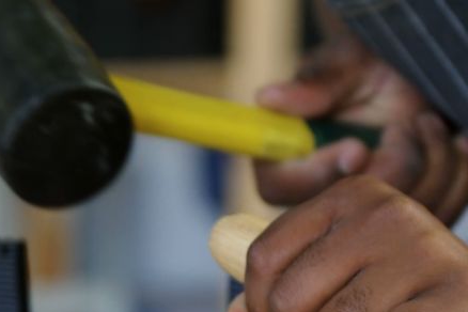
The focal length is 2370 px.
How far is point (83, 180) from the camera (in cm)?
110.1
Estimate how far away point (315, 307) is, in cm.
94.5
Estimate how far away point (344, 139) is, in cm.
122.3
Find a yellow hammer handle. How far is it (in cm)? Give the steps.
Position in the image: (214, 121)
Edges: (118, 91), (313, 146)
Size in pixels = sqrt((313 - 118)^2 + (146 - 91)^2) = 203 px
Real size: about 10.0 cm
Distance from the camera = focal length * real size / size in pixels = 2370 * 10.0 / 203 = 116.7 cm
